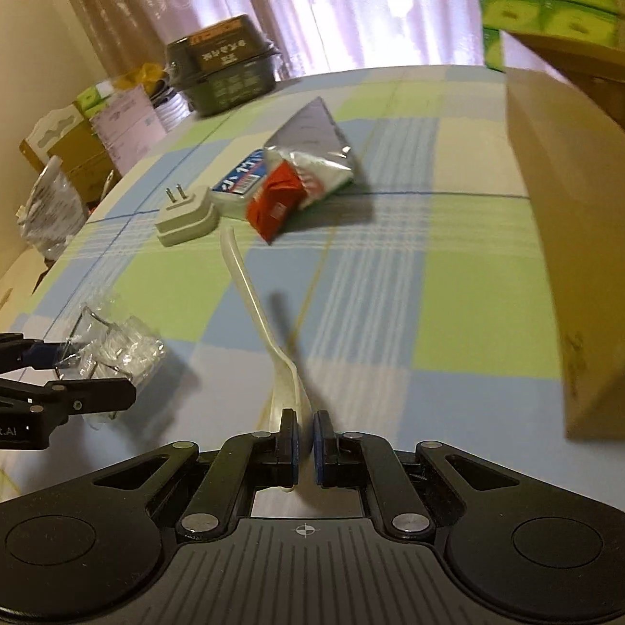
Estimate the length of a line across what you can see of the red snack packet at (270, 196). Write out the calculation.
Physical size ~ 3.2 cm
Opposite edges: (259, 188), (290, 212)
Size in the image = sqrt((290 - 259)**2 + (212 - 188)**2) = 39 px
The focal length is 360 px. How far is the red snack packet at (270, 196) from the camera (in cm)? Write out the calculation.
Depth = focal length * physical size / size in the image = 360 * 3.2 / 39 = 29.5 cm
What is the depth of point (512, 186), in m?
0.260
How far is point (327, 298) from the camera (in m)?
0.242
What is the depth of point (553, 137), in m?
0.150
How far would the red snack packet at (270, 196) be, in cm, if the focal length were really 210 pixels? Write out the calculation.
Depth = focal length * physical size / size in the image = 210 * 3.2 / 39 = 17.2 cm
